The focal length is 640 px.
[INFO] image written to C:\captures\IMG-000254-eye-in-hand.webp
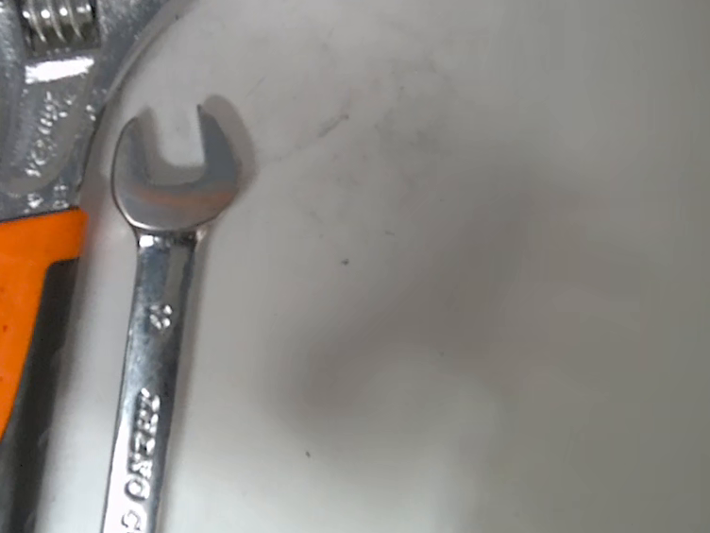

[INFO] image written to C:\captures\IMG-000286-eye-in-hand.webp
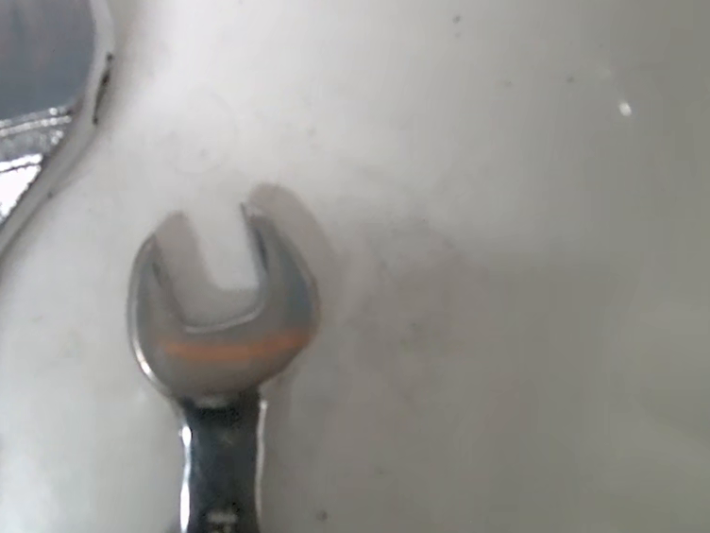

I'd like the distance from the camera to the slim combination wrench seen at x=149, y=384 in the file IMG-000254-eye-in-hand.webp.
12.8 cm
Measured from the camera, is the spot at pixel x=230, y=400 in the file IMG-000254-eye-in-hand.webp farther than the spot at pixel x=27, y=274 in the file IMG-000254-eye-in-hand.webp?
yes
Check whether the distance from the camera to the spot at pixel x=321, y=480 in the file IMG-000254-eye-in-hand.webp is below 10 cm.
no
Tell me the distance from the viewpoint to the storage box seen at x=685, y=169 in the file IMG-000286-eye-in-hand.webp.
9.6 cm
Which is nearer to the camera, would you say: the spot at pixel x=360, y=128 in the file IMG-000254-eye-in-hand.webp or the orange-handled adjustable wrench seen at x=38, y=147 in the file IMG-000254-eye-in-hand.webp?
the orange-handled adjustable wrench seen at x=38, y=147 in the file IMG-000254-eye-in-hand.webp
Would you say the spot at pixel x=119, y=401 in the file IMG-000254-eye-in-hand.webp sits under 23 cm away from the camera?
yes
